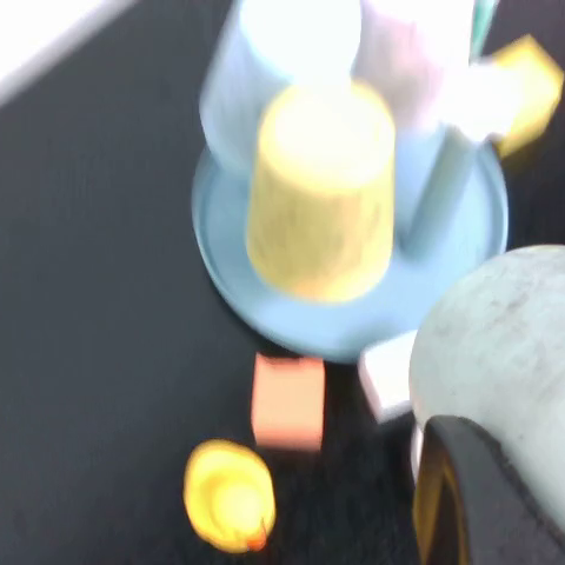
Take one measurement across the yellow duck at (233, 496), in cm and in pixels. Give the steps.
True size ≈ 5.0 cm
Edge pixels: (184, 496), (273, 496)
Apparent size = 273 − 184 = 89 px
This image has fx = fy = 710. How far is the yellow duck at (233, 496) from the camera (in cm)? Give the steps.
Distance = focal length × true size / apparent size = 710 × 5.0 / 89 = 39.9 cm
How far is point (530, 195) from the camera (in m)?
0.506
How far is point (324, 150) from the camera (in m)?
0.329
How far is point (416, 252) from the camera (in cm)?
47.3
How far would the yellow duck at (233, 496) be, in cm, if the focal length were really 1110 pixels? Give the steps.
Distance = focal length × true size / apparent size = 1110 × 5.0 / 89 = 62.4 cm
